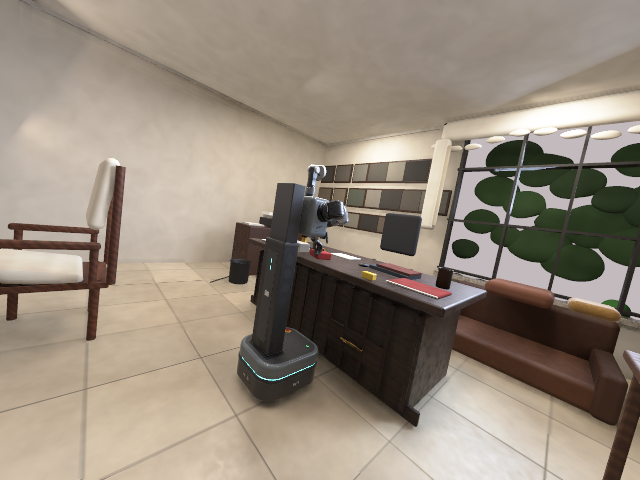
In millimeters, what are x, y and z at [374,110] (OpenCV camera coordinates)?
(880, -2091, 3825)

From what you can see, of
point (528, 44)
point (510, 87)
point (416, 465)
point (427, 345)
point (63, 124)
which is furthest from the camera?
point (63, 124)

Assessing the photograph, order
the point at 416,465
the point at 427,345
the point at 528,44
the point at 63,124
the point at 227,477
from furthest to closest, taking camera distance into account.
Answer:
the point at 63,124, the point at 528,44, the point at 427,345, the point at 416,465, the point at 227,477

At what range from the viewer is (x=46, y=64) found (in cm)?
277.9

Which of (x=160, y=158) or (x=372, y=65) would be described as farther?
(x=160, y=158)

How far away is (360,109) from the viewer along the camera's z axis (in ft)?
12.689

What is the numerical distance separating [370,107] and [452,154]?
5.008ft

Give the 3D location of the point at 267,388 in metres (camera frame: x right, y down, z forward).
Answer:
(-0.305, 0.861, 1.374)

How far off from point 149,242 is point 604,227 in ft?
21.146

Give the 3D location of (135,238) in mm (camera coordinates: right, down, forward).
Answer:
(-2832, -23, 3635)

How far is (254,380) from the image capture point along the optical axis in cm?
140.6

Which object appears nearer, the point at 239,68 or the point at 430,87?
the point at 430,87

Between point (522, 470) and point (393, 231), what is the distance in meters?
2.326

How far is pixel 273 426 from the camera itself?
1.268m

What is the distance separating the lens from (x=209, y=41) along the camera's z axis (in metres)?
2.820

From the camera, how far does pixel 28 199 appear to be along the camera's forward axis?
112.67 inches

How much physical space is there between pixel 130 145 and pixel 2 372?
310.7 cm

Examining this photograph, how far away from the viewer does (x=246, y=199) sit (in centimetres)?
474.3

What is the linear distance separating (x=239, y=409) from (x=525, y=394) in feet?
7.293

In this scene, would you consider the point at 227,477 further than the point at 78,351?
No

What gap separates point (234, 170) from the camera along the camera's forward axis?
4481 mm

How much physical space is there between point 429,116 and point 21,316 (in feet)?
16.909

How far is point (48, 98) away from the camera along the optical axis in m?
2.832
